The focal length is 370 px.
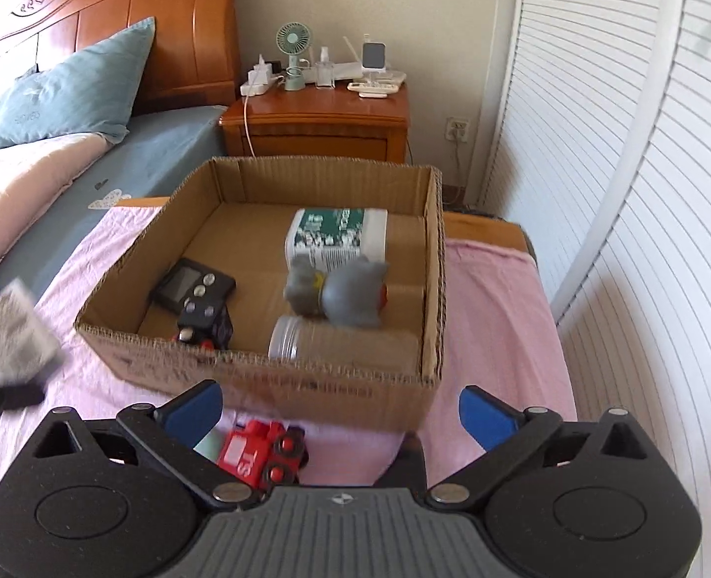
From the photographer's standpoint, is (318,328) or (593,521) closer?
(593,521)

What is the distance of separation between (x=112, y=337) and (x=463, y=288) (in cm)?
29.6

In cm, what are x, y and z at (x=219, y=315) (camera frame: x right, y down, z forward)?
(-9.3, 1.8, 23.9)

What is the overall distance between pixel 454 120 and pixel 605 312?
93.0 cm

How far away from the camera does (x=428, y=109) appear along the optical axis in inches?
44.95

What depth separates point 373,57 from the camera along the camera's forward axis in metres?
0.848

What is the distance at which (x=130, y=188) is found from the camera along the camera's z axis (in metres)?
0.642

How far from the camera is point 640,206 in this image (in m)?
0.377

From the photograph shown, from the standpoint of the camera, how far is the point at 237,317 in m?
0.291

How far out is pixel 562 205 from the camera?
2.250 ft

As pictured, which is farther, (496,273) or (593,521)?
(496,273)

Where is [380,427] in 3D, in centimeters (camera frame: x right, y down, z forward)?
(1.7, 9.1, 23.2)

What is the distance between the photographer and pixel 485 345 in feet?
0.961

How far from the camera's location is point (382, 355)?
21.5 cm

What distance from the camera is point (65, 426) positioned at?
6.6cm

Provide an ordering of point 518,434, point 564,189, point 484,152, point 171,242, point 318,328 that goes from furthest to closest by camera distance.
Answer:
1. point 484,152
2. point 564,189
3. point 171,242
4. point 318,328
5. point 518,434

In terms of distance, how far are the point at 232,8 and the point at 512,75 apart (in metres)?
0.860

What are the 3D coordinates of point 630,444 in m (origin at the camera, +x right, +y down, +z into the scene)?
(0.067, 0.037, 0.065)

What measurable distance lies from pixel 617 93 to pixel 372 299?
556 millimetres

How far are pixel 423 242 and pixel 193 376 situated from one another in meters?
0.245

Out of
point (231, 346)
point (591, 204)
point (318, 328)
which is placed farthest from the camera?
point (591, 204)

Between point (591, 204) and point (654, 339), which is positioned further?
point (591, 204)

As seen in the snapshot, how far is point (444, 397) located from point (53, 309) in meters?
0.415
